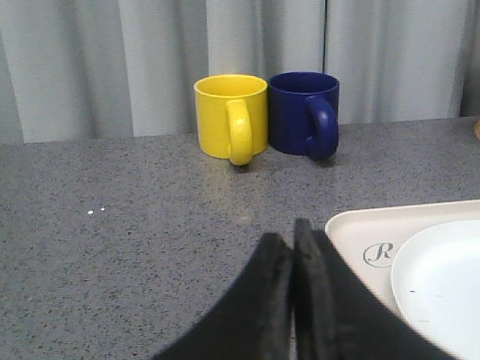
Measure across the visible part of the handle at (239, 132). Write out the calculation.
Physical span ≈ 7.3 cm
Endpoints: (239, 100), (240, 164)
Span in pixels = √((240 − 239)² + (164 − 100)²) = 64 px
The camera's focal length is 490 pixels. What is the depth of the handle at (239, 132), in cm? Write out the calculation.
Depth = focal length × physical span ÷ span in pixels = 490 × 7.3 ÷ 64 = 55.9 cm
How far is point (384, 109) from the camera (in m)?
0.70
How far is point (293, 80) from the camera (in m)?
0.64
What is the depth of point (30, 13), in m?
0.57
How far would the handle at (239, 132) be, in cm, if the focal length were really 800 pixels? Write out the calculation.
Depth = focal length × physical span ÷ span in pixels = 800 × 7.3 ÷ 64 = 91.2 cm
